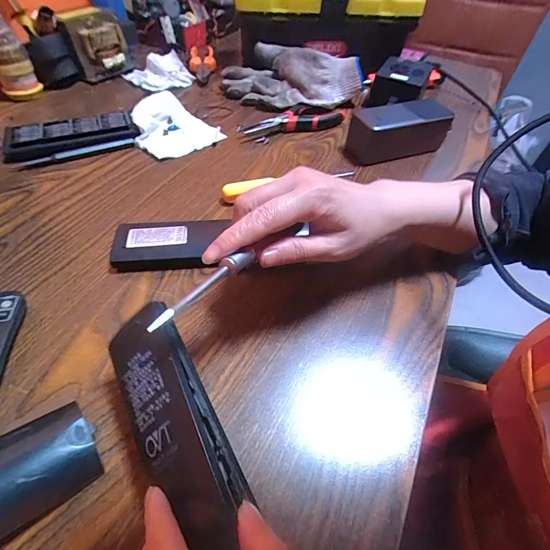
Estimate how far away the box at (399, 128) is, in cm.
43.6
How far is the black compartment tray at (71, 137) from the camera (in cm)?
39.9
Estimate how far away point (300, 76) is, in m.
0.495
